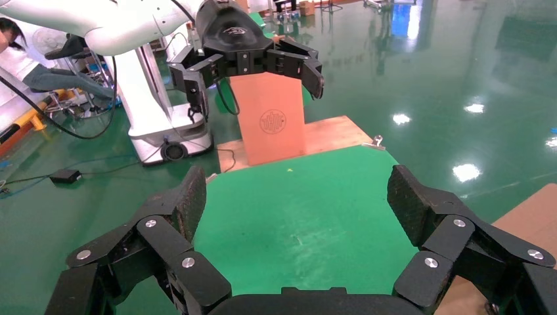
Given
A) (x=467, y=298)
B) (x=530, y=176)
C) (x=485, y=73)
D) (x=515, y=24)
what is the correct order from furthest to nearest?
(x=515, y=24) > (x=485, y=73) > (x=530, y=176) > (x=467, y=298)

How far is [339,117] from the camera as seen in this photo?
1.879 metres

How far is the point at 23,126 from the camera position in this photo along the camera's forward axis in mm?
2465

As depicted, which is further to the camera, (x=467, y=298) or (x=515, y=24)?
(x=515, y=24)

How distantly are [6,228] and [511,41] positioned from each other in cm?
393.1

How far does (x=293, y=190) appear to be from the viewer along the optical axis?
734 mm

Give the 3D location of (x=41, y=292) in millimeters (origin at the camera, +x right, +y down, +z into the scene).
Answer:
(-985, 543, 1168)

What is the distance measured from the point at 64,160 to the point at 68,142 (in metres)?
0.265

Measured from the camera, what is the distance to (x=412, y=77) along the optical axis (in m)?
2.208

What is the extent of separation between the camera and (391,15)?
371.6 cm

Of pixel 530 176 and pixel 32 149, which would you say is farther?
pixel 32 149

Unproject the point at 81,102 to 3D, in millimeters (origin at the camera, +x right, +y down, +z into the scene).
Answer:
(-1976, -576, 2825)

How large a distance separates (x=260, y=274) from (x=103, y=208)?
1361 millimetres

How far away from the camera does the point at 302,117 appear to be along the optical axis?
1.543 metres

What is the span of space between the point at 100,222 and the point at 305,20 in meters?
3.601

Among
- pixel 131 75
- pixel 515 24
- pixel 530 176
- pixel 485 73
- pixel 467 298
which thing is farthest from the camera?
pixel 515 24

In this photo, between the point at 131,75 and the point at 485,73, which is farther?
the point at 485,73

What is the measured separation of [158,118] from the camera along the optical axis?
1.739 m

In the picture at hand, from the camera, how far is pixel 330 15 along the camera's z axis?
13.308 feet

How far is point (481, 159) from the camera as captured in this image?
1.428 metres

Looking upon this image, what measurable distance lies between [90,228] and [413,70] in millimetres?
2458

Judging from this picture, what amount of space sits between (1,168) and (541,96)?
3.616 meters

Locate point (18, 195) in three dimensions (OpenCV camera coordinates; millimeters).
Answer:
(-1570, 208, 1699)
